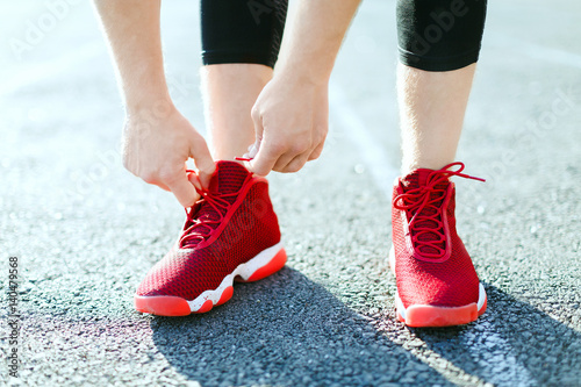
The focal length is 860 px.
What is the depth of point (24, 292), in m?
1.134
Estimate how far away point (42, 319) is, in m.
1.069
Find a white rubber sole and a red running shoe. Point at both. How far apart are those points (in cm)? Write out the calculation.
White rubber sole: at (221, 291), depth ≈ 108.6 cm
Red running shoe: at (431, 253), depth ≈ 105.6 cm
Difference across the image ≈ 26.4 cm
Depth difference = 108.6 - 105.6 = 3.0 cm
Distance = √(difference across the image² + depth difference²) = √(26.4² + 3.0²) = 26.6 cm
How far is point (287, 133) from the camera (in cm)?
98.2
